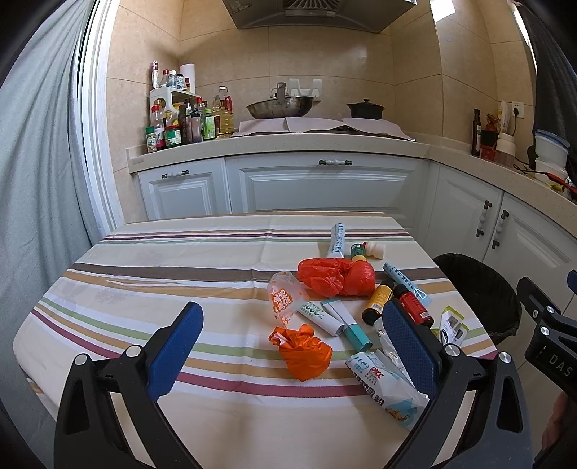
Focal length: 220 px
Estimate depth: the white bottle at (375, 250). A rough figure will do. Its depth is about 34 cm.
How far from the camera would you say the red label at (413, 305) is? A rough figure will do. Somewhere near 22 cm.
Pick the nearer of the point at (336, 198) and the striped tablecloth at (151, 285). The striped tablecloth at (151, 285) is in front.
